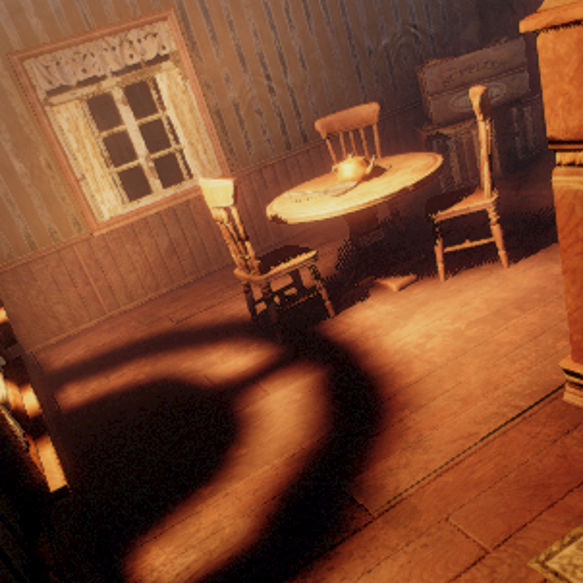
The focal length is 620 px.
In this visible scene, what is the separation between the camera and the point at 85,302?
6.44m

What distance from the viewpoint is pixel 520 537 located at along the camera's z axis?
2.17 m

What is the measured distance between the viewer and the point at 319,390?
12.2 feet

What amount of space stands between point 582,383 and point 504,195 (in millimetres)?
3804

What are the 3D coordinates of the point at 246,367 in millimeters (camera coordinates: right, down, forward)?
(-313, 567, 4369)

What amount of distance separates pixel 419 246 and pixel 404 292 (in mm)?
1011

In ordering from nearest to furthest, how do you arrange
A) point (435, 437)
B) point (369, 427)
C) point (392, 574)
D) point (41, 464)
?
point (41, 464) → point (392, 574) → point (435, 437) → point (369, 427)

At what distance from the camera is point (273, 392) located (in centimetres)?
389

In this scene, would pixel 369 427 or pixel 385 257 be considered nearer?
pixel 369 427

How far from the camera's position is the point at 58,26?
6057mm

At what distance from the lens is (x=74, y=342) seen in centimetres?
616

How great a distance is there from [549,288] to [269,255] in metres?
2.05

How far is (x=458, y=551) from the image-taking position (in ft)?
7.25

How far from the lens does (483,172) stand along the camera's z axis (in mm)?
4714

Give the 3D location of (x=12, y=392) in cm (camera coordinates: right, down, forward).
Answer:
(-119, 45, 268)

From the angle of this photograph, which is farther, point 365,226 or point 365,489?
point 365,226

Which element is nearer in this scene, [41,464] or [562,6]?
[41,464]

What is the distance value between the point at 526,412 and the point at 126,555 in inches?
80.2

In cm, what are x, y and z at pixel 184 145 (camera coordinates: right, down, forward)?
(-107, -141, 666)

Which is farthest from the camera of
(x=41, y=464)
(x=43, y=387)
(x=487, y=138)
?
(x=43, y=387)

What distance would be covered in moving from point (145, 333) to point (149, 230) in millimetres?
1318

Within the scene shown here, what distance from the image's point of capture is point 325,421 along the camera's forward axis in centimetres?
337

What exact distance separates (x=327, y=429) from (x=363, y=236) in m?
2.06
